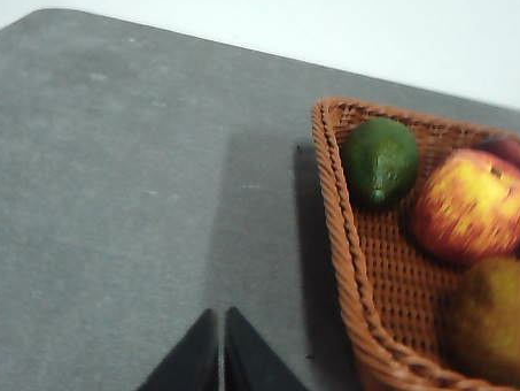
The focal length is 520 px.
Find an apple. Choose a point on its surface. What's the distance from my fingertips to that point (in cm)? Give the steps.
Where the fingertips would meet: pixel (226, 323), depth ~ 12.3 cm
Apple: pixel (474, 209), depth ~ 31.5 cm
Forward = object depth - fingertip depth = 31.5 - 12.3 = 19.2 cm
Right of the fingertips ~ 15.1 cm
Down from the fingertips ~ -2.3 cm
Straight-line distance = sqrt(forward**2 + right**2 + down**2) = sqrt(19.2**2 + 15.1**2 + (-2.3)**2) = 24.5 cm
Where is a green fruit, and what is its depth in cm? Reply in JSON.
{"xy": [380, 151], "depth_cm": 36.7}
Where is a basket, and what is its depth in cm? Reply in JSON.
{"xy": [393, 289], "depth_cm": 31.9}
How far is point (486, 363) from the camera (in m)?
0.248
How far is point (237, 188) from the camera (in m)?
0.400
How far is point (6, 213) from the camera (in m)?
0.319
